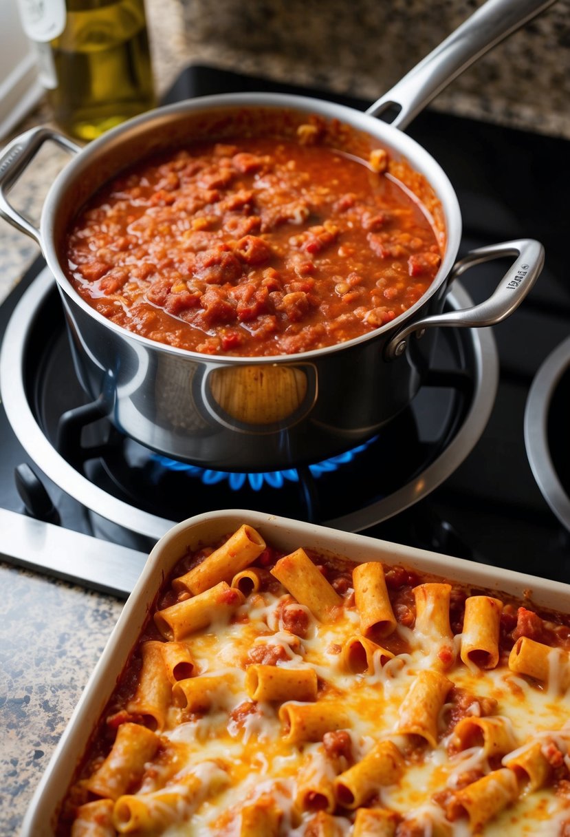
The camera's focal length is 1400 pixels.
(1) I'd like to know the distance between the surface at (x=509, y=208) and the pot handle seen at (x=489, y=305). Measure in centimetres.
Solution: approx. 27cm
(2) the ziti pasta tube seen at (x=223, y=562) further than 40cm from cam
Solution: yes
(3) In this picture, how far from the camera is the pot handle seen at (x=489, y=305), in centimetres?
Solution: approx. 66cm
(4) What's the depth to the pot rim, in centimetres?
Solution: approx. 81cm
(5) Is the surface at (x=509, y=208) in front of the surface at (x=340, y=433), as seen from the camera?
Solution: no
